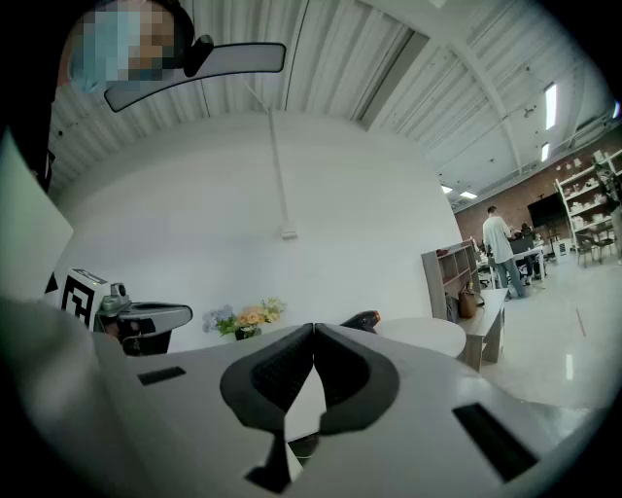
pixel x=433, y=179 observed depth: 159.1 cm
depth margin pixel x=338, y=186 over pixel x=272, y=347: 96.3 cm
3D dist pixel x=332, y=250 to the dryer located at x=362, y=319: 43.1 cm
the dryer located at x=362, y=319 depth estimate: 62.2 cm
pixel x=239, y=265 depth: 72.6 cm
